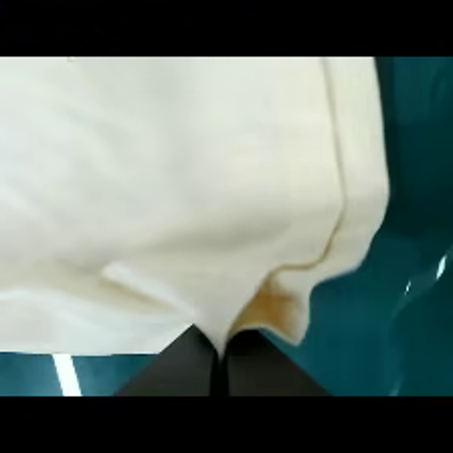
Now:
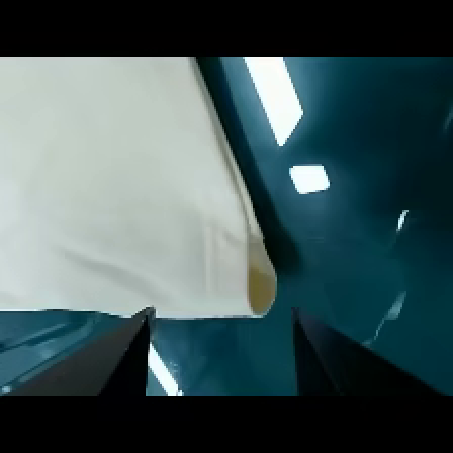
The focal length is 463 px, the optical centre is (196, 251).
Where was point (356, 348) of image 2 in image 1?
on the gripper
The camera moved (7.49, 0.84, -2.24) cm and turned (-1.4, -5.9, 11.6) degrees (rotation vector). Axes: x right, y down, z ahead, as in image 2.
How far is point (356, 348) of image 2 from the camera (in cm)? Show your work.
Same point in image 1: it moves with the camera, so can't triangulate
Depth ≈ 12.7 cm
